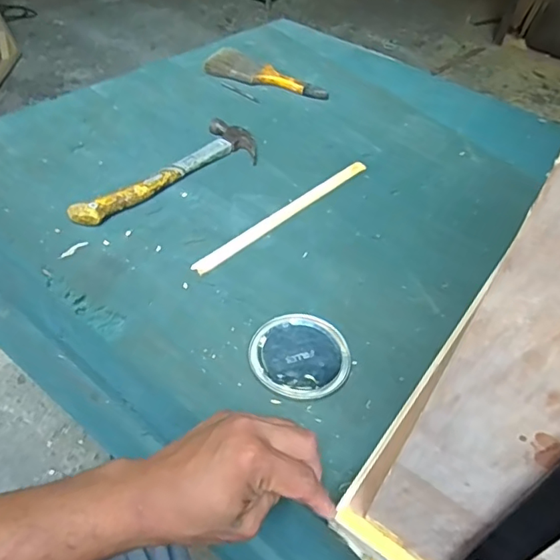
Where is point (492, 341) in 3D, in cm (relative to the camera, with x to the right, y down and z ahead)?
(9.0, 2.6, 22.4)

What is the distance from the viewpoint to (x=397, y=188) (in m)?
0.715

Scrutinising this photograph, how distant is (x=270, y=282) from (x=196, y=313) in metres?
0.092

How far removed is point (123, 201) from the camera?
0.631m

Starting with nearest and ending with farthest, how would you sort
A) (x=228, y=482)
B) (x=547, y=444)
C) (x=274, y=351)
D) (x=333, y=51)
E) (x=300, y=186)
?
1. (x=547, y=444)
2. (x=228, y=482)
3. (x=274, y=351)
4. (x=300, y=186)
5. (x=333, y=51)

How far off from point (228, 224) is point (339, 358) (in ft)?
0.740

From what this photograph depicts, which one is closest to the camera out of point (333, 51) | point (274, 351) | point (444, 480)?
point (444, 480)

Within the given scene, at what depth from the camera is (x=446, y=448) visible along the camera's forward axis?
0.284 meters

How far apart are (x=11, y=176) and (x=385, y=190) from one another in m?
0.481

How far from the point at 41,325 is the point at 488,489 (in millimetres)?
550

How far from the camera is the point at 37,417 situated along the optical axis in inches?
48.39

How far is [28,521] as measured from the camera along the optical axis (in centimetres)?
32.1

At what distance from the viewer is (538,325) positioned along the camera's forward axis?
0.678 ft

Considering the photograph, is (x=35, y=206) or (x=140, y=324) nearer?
(x=140, y=324)

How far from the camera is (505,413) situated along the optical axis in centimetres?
24.3

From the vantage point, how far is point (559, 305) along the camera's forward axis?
196mm

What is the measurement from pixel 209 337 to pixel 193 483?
0.193 m

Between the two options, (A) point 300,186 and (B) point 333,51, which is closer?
(A) point 300,186

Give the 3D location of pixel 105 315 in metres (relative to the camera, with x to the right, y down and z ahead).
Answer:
(-0.178, 0.036, 0.537)

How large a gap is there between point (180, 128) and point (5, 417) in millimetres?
859

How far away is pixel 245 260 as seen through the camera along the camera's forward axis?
23.52 inches

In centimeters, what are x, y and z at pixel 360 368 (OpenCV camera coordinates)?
(7.8, 8.6, 50.8)

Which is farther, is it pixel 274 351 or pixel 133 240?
pixel 133 240
